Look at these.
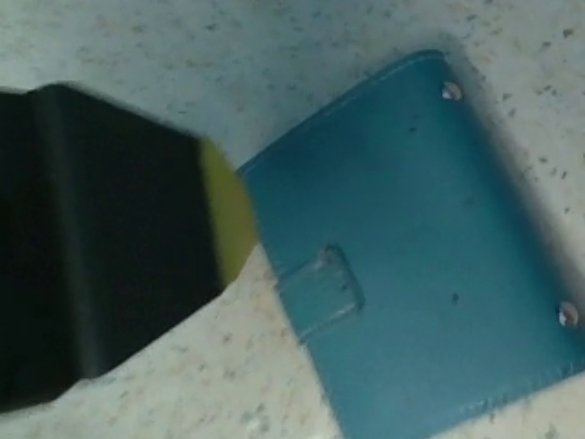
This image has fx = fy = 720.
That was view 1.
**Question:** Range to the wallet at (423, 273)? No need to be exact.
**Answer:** 204 millimeters

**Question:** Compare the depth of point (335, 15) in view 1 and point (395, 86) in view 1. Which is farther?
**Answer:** point (335, 15) in view 1

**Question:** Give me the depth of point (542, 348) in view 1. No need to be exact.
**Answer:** 187 millimeters

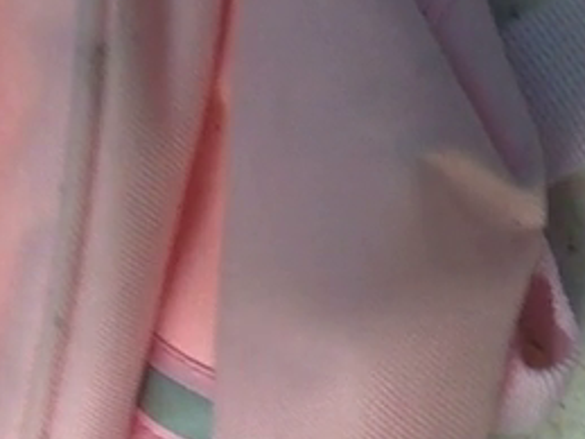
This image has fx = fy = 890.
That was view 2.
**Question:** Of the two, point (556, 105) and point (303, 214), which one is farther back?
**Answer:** point (556, 105)

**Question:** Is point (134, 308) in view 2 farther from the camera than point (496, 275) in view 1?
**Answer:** no

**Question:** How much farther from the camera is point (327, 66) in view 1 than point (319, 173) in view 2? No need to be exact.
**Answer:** 126 millimeters

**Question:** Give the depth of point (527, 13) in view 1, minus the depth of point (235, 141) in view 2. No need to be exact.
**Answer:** 87 millimeters

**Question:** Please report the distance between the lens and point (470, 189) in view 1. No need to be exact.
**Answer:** 202 millimeters

